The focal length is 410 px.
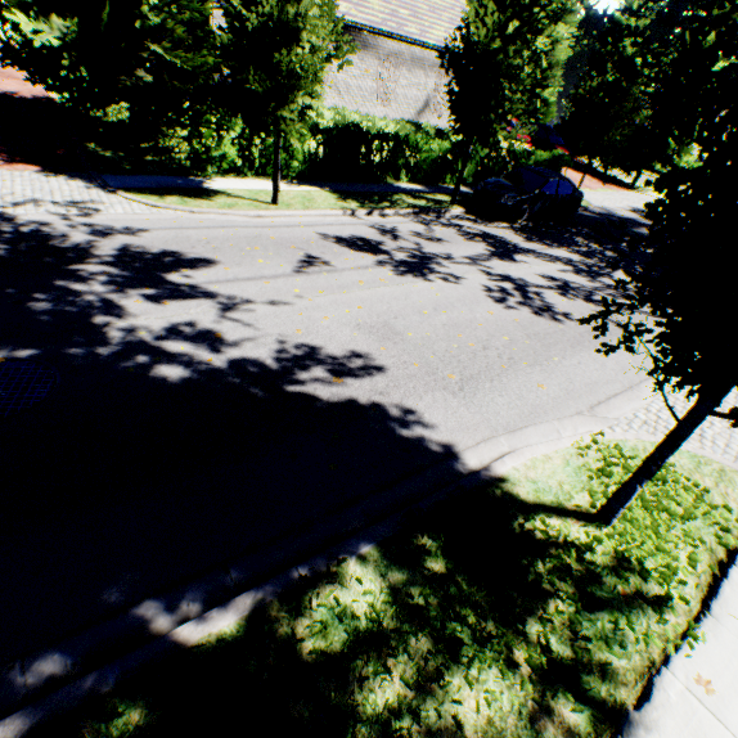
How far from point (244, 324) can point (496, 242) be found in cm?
906

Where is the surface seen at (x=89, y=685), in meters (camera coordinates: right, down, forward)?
(-1.76, 1.98, 2.60)

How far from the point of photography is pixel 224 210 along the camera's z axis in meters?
10.2

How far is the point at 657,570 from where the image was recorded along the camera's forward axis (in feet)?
13.2

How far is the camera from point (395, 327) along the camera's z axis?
718 cm

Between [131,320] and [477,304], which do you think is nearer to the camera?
[131,320]

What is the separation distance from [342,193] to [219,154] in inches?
159

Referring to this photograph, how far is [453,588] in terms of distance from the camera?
139 inches

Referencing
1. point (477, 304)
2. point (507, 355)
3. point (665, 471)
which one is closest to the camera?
point (665, 471)

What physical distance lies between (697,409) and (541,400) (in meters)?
2.69

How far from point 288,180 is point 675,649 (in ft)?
47.5

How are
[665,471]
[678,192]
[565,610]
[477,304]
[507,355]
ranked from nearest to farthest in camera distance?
1. [678,192]
2. [565,610]
3. [665,471]
4. [507,355]
5. [477,304]

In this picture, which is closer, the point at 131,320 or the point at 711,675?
the point at 711,675

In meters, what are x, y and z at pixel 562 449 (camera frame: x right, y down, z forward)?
(2.43, 1.00, 5.23)

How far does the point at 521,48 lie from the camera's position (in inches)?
435

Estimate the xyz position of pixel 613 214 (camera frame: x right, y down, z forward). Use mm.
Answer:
(11844, -7540, 19906)

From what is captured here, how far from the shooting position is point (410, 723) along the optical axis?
9.06ft

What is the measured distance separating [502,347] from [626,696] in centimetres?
499

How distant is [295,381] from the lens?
552 cm

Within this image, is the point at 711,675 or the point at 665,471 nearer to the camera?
the point at 711,675

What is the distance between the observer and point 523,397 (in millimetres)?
6126

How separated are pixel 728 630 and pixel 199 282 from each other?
8.04 meters

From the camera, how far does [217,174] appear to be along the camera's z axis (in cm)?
1304
